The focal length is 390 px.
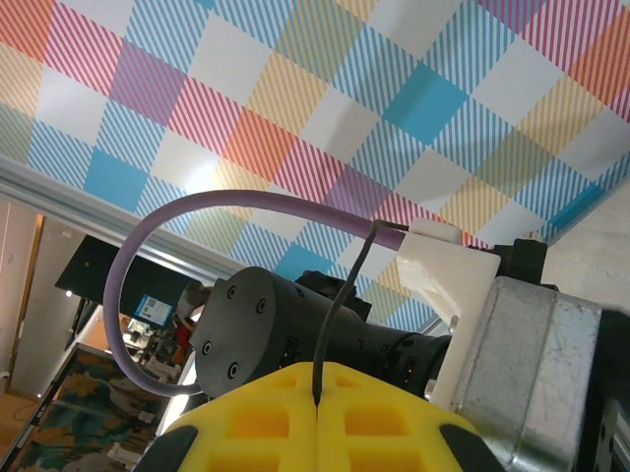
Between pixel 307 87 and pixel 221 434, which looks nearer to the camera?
pixel 221 434

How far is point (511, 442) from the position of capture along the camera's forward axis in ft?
0.387

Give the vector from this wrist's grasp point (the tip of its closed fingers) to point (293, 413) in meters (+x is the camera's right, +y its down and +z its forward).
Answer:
(-0.004, -0.003, -0.023)

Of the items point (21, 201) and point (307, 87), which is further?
point (21, 201)

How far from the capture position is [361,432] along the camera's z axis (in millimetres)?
73

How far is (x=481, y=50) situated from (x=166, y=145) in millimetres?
463

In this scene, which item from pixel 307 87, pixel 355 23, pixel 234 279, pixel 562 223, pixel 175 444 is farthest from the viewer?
pixel 562 223

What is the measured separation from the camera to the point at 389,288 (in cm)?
74.9

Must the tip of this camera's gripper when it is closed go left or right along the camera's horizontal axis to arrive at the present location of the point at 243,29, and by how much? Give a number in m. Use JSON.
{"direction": "left", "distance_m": 0.087}

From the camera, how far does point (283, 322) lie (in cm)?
15.4

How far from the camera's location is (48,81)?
1.774 feet

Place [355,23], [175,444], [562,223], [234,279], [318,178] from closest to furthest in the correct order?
[175,444]
[234,279]
[355,23]
[318,178]
[562,223]

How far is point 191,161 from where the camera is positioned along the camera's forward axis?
60.3cm

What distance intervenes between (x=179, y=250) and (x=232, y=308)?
0.546 metres

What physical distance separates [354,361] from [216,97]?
1.563 ft

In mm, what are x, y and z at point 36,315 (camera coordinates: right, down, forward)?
(-2965, 844, 4152)

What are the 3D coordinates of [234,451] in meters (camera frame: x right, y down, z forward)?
(-0.012, 0.034, 0.060)

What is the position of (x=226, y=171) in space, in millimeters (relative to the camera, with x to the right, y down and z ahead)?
(-132, -104, 610)

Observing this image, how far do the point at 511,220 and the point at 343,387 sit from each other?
0.666m

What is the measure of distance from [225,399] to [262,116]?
1.735 feet

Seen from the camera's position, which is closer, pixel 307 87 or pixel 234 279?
pixel 234 279

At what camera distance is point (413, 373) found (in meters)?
0.174

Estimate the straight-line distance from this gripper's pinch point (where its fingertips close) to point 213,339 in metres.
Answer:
0.098

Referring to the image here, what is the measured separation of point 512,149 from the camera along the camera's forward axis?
1.890ft

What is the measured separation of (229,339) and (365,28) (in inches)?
18.00

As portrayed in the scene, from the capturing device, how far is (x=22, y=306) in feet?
12.853

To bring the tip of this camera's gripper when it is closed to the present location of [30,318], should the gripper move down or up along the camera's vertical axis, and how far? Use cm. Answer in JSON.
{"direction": "down", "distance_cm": 84.4}
